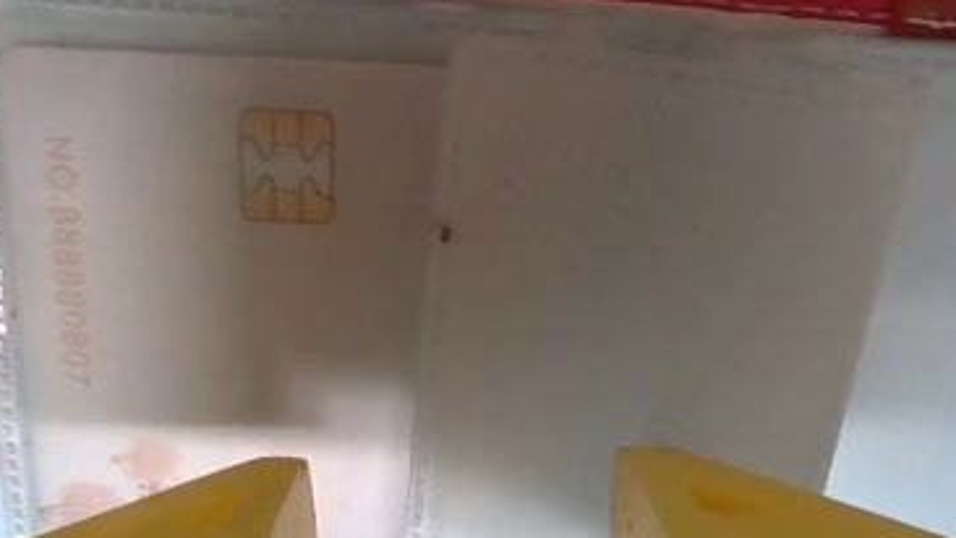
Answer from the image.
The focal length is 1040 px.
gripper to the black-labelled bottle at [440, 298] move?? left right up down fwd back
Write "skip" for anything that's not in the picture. skip
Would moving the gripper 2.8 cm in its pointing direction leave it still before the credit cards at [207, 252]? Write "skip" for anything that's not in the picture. no
